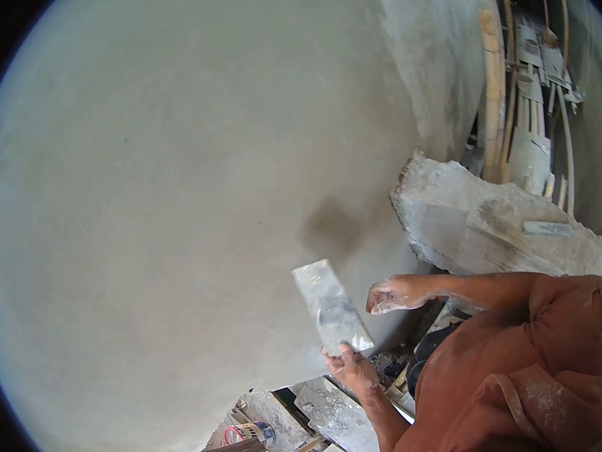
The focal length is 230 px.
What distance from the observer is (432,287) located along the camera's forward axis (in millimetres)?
353

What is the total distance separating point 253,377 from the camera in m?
0.525

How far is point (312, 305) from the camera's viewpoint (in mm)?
387

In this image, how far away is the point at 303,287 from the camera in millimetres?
383

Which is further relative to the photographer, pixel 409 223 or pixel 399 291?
pixel 409 223

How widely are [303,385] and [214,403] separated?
127.3 cm

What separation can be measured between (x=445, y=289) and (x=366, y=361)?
0.222 metres

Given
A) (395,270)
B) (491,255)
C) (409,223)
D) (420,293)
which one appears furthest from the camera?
(395,270)

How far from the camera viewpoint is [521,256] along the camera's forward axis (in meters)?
0.424

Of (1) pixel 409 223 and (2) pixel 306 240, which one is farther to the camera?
(1) pixel 409 223

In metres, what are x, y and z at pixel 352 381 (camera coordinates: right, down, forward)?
(0.090, 0.291, 0.356)

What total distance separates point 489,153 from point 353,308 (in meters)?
1.075

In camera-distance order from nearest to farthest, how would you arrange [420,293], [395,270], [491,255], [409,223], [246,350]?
[420,293], [246,350], [491,255], [409,223], [395,270]

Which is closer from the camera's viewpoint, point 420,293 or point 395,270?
point 420,293

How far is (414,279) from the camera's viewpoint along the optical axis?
1.219ft

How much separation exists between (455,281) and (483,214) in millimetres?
300

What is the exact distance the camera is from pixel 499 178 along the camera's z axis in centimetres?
99.4

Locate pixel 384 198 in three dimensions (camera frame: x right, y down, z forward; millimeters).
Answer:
(234, -79, 622)

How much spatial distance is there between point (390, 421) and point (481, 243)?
0.548 metres

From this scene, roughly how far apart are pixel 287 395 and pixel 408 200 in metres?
1.688

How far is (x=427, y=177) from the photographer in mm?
615

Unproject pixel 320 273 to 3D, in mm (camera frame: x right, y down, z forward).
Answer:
(31, 76, 369)

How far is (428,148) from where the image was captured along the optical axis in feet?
2.361
